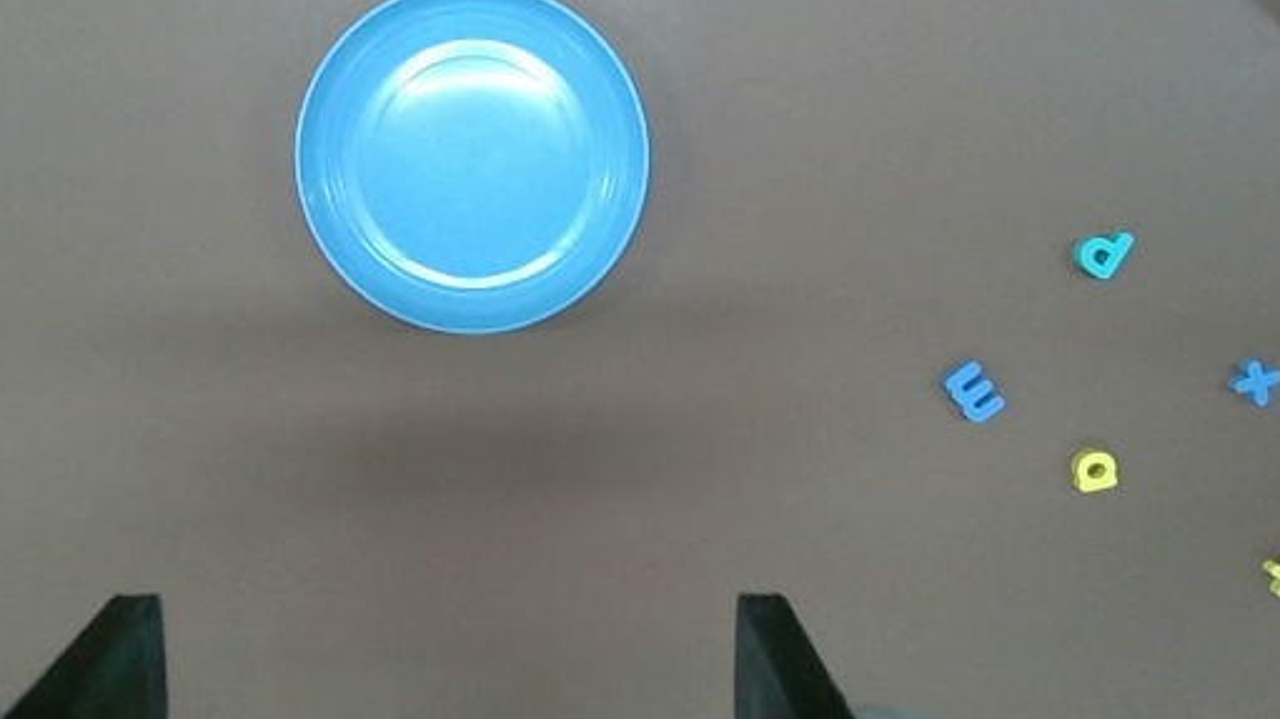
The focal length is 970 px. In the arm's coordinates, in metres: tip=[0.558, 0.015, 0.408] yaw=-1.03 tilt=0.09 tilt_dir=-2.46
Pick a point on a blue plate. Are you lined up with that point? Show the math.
Blue plate: pixel (469, 144)
Going straight down, the gripper lands at: (487, 233)
Offset right in the image ≈ -0.009 m
Offset up in the image ≈ 0.052 m
Image right, in the arm's axes = (cos(yaw), sin(yaw)) = (cos(-1.03), sin(-1.03)) = (0.515, -0.857)
Image up, in the arm's axes = (-sin(yaw), cos(yaw)) = (0.857, 0.515)
Move = offset right × image right + offset up × image up = -0.009 × (0.515, -0.857) + 0.052 × (0.857, 0.515) = (0.040, 0.034) m
Target = tip + move = (0.558, 0.015) + (0.040, 0.034) = (0.598, 0.049) m
Length of the move = √(0.040² + 0.034²) = 0.052 m
Lined up (within 0.02 m)? 0.052 ≥ 0.02, so no
